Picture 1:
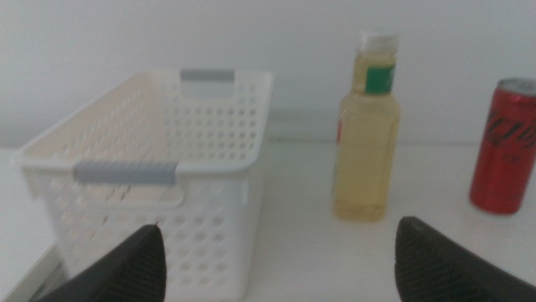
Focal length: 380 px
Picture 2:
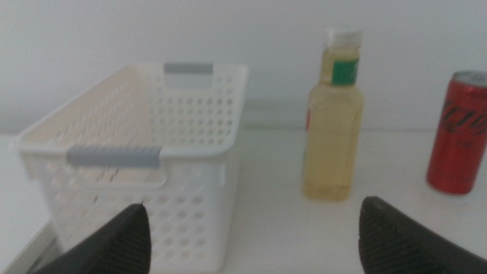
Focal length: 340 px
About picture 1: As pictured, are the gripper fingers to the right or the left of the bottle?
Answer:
Left.
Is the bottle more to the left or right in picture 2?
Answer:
Right.
